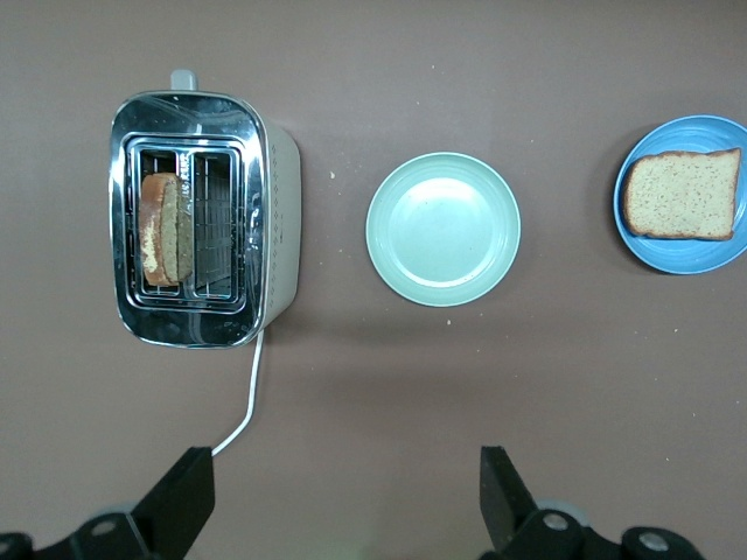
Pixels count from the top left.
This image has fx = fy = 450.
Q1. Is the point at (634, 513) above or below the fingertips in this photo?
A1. below

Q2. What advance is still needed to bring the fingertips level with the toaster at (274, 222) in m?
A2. 0.307 meters

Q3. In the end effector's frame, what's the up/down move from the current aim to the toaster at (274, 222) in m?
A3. 0.100 meters up

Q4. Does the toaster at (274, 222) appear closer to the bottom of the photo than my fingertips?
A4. no

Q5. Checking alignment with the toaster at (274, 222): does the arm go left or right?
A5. left

